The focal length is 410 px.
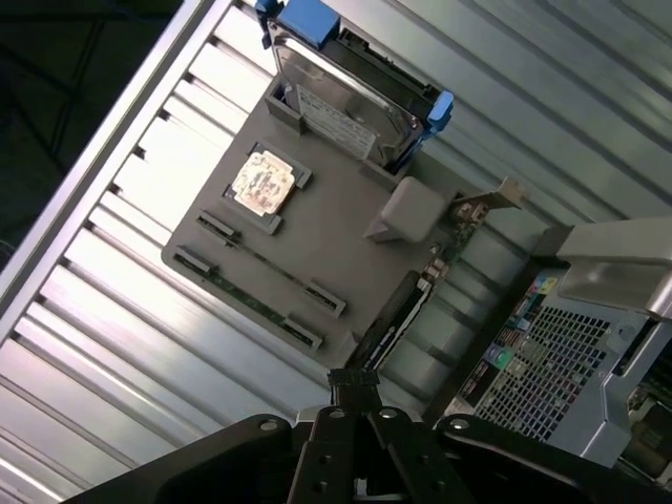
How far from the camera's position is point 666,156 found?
0.38m

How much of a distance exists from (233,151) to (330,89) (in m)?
0.15

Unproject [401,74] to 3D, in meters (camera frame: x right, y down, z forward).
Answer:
(0.035, -0.096, 0.216)

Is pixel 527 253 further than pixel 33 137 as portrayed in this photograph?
No

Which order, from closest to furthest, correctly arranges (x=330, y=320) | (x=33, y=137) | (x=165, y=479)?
(x=165, y=479), (x=330, y=320), (x=33, y=137)

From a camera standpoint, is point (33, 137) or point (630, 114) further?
point (33, 137)

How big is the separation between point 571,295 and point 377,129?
0.19 m

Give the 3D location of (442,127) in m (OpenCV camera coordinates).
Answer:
(0.057, -0.068, 0.218)

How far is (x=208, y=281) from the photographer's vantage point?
0.34 m

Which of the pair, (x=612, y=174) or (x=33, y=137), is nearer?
(x=612, y=174)

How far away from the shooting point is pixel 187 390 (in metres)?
0.37

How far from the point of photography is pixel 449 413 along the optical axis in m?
0.35

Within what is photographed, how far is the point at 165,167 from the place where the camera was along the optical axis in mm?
366

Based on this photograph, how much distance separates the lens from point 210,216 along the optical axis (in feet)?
1.11

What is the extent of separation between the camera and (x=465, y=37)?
1.219 feet

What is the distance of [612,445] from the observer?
0.679 feet

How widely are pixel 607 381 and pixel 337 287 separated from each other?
20.6 cm

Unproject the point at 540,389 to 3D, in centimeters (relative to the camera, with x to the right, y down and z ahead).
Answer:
(13.4, 8.6, 26.7)

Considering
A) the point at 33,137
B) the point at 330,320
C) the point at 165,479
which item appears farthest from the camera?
the point at 33,137

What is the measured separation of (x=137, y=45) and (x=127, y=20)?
0.232 feet

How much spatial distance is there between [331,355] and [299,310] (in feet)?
0.16

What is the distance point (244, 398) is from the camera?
0.37 metres

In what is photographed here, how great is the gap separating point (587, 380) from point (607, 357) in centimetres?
1.8
